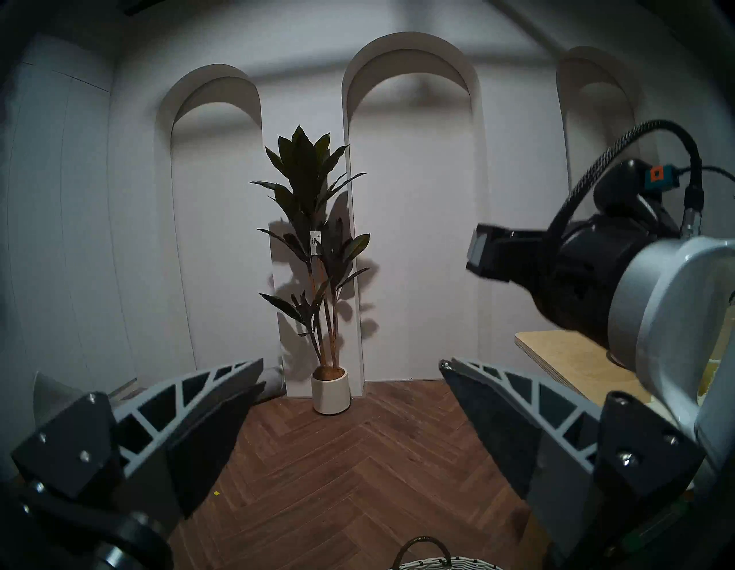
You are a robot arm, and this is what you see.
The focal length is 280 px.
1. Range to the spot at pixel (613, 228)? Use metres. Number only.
0.14
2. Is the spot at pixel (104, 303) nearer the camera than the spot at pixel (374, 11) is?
no
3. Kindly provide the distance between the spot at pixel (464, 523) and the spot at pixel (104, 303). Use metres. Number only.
2.39
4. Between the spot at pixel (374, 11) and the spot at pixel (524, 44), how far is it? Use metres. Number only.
0.93
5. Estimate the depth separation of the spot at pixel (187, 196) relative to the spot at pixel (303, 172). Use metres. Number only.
0.55
